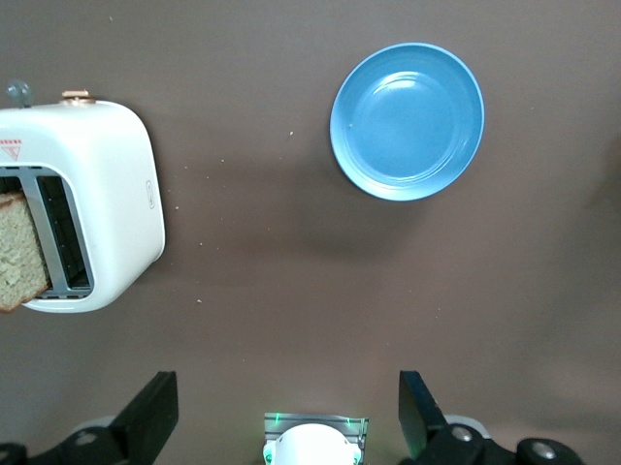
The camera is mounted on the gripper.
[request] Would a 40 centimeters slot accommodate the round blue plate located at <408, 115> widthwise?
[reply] Yes
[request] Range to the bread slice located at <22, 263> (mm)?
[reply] 383 millimeters.
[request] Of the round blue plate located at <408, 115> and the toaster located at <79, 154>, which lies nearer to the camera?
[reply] Should be the toaster.
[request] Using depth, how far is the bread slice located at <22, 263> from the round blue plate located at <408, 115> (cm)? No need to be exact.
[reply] About 48 centimeters, straight-line.
